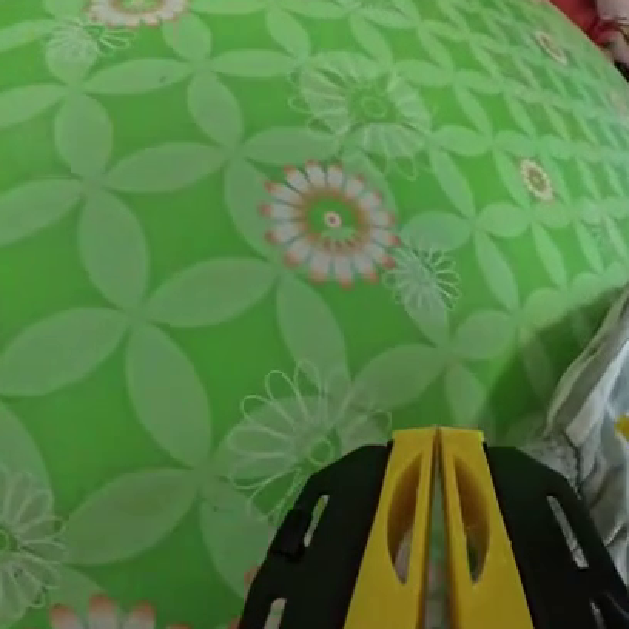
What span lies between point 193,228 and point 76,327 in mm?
84

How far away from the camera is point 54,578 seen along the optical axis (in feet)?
0.524

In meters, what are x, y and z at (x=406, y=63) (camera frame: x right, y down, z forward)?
(0.075, -0.254, 0.402)

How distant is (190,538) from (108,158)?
0.219 metres

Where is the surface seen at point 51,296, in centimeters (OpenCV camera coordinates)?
(-13.6, -1.7, 21.1)

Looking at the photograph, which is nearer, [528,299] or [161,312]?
[161,312]

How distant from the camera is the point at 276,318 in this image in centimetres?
25.0

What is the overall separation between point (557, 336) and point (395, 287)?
167 millimetres

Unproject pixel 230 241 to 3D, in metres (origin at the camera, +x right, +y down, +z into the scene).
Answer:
(-0.049, -0.043, 0.258)

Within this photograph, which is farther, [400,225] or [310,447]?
[400,225]

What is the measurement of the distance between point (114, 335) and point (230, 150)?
0.140 meters

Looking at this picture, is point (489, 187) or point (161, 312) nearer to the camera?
point (161, 312)

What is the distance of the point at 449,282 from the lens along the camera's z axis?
309 mm

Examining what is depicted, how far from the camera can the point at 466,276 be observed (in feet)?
1.046

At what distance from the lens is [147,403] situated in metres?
0.208

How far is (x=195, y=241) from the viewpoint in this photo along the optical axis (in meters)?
0.251

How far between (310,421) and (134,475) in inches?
3.76

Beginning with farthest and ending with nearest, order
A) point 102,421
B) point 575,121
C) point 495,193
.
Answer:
point 575,121, point 495,193, point 102,421

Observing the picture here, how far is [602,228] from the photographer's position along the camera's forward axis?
45.2 centimetres

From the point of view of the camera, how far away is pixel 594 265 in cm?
41.2

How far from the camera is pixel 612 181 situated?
52.1 cm

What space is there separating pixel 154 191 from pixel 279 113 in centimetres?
11.3

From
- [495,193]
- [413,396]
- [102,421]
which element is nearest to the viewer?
[102,421]
